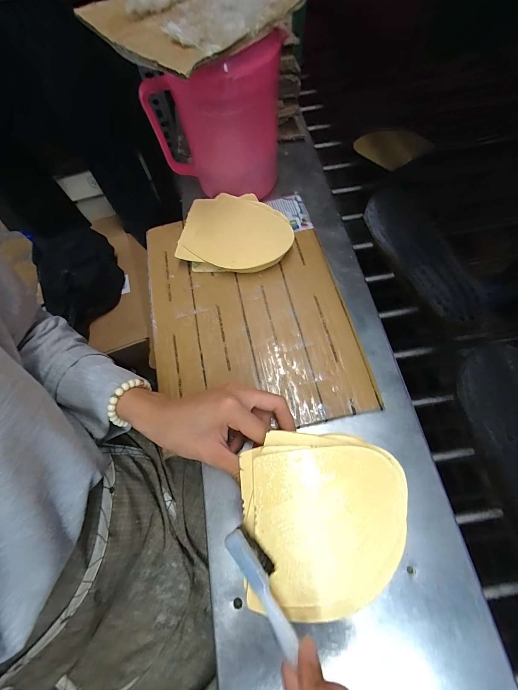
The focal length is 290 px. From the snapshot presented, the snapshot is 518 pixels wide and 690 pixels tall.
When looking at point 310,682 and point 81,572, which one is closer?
point 310,682

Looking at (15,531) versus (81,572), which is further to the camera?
(81,572)

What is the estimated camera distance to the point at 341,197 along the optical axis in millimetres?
533

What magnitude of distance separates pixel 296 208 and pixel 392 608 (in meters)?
0.47

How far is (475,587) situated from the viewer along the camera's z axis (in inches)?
10.05

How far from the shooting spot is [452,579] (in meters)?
0.26

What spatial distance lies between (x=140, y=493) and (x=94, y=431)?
10.2 centimetres

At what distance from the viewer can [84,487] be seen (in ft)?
0.80

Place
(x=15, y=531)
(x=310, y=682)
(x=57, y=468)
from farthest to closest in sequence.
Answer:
1. (x=57, y=468)
2. (x=15, y=531)
3. (x=310, y=682)

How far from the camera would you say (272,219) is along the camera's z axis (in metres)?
0.39

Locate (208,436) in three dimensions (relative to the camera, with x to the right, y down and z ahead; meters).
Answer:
(-0.044, 0.081, 0.256)

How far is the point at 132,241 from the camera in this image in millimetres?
687

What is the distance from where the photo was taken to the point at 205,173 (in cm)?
42.8

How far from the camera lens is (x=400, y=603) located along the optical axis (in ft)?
0.83

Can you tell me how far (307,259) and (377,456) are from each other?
0.868ft

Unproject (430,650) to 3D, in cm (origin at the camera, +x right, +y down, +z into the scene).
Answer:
(14.2, 25.4, 23.9)

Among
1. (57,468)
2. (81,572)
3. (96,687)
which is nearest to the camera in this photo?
(57,468)

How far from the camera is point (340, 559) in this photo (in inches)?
8.05

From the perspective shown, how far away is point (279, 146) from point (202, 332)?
361 mm

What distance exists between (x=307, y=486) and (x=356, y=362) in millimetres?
158

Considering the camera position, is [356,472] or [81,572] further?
[81,572]

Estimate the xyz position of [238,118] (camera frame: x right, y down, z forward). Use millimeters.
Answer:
(-24, -263, 335)

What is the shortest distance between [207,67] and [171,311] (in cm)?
25.0
